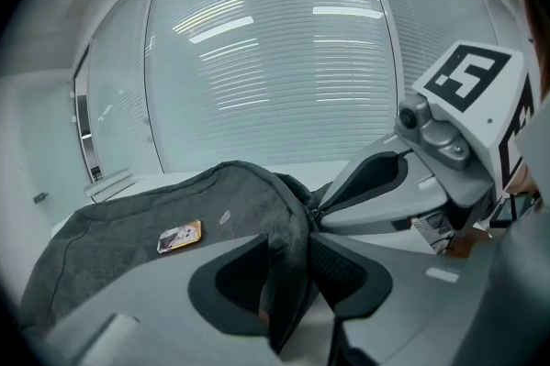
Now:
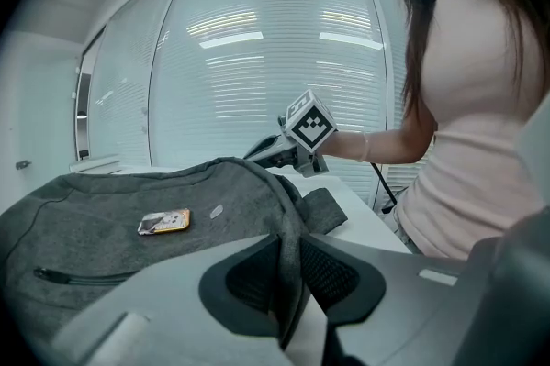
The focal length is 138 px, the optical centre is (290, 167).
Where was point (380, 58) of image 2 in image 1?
[383, 27]
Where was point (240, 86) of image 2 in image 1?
[237, 77]
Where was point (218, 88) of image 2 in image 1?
[215, 83]
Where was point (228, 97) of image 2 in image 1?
[227, 91]
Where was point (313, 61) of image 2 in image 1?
[310, 38]
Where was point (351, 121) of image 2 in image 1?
[358, 95]
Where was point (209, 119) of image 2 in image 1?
[213, 116]
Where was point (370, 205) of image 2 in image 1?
hidden
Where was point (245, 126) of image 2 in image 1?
[249, 117]
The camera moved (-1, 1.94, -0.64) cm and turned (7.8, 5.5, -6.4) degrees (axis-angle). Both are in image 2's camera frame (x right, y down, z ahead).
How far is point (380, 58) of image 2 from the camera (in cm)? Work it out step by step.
Match in image 1: (383, 27)
Lens distortion: too large to triangulate
Depth: about 42.6 cm
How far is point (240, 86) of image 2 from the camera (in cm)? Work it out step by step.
Match in image 1: (237, 77)
Lens distortion: too large to triangulate
Depth: about 47.7 cm
